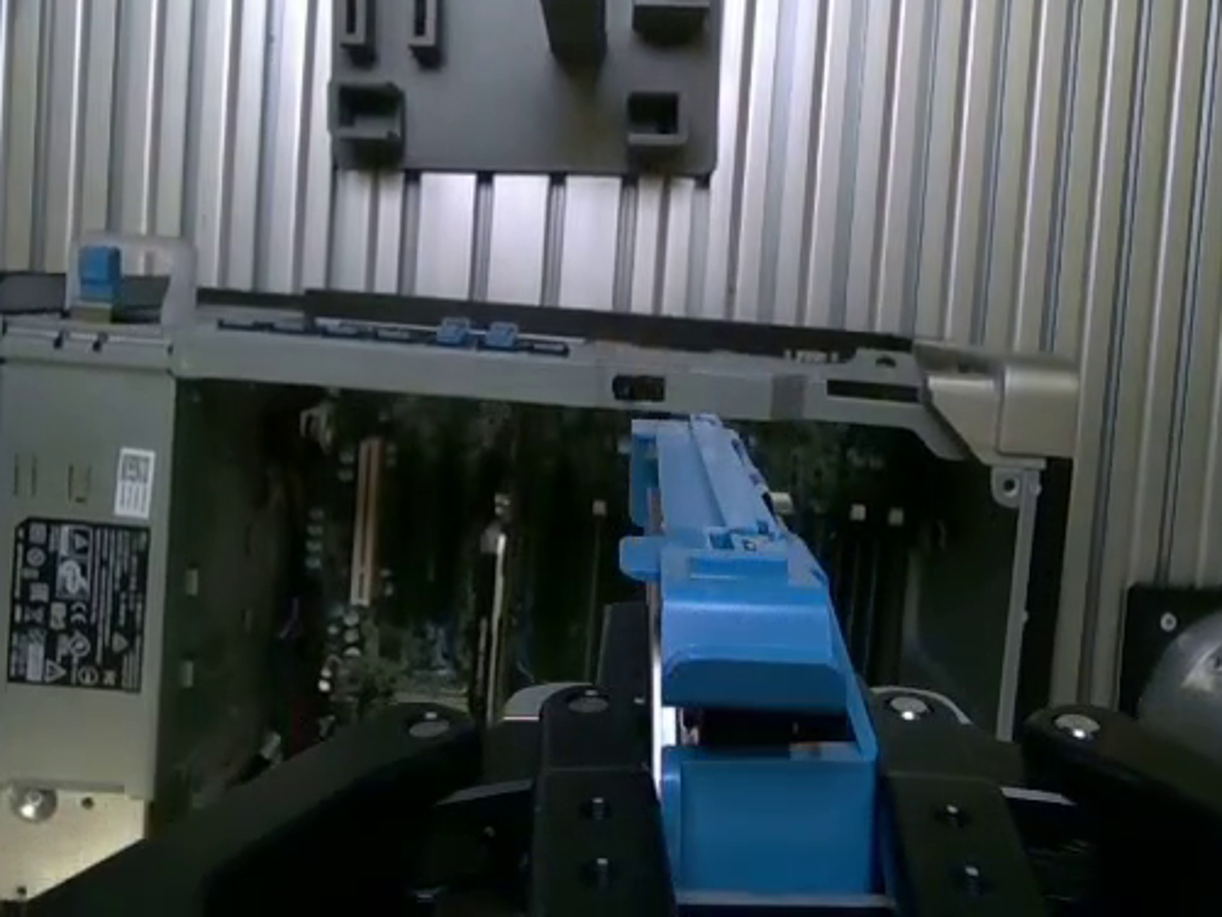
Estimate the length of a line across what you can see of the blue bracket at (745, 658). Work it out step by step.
Physical size ~ 2.1 cm
Edge pixels: (658, 673), (841, 643)
Apparent size = sqrt((841 - 658)**2 + (673 - 643)**2) = 185 px
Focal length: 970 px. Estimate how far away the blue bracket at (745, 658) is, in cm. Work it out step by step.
Distance from the camera = focal length * physical size / apparent size = 970 * 2.1 / 185 = 11.0 cm
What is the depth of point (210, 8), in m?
0.51
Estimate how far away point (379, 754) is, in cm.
10.3
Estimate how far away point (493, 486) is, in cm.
51.1
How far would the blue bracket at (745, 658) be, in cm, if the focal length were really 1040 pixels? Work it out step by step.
Distance from the camera = focal length * physical size / apparent size = 1040 * 2.1 / 185 = 11.8 cm
